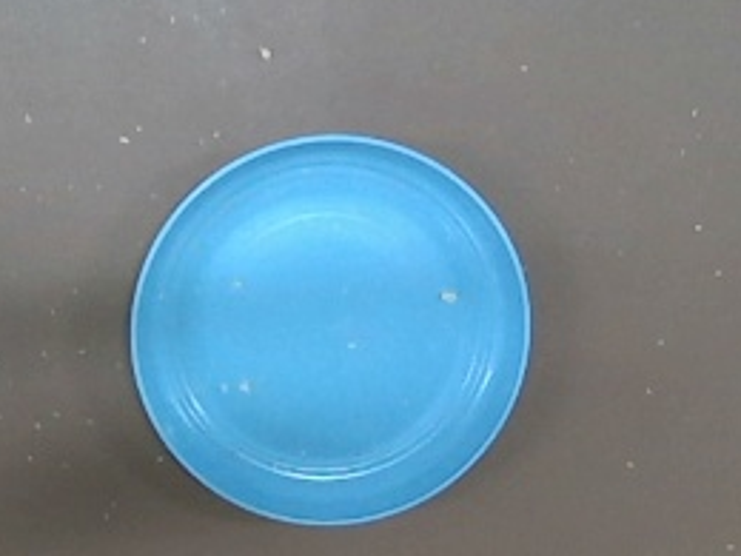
The estimated width of the blue plate at <329, 332> is 19.8 centimeters.
The blue plate at <329, 332> lies at roughly 56.6 centimeters from the camera.
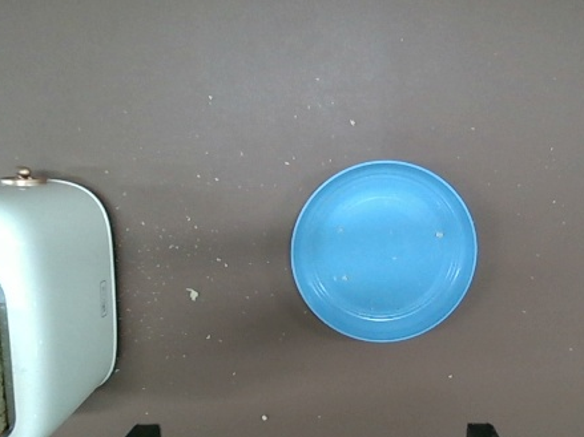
The blue plate at <385, 241> lies at roughly 56.4 centimeters from the camera.
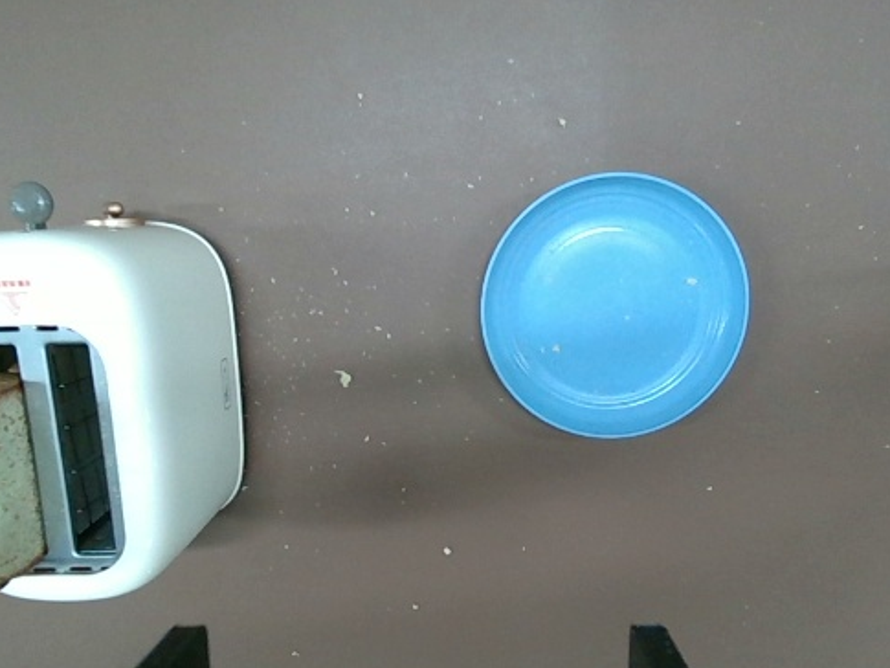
The toaster at <107, 309> lies at roughly 38.9 centimeters from the camera.
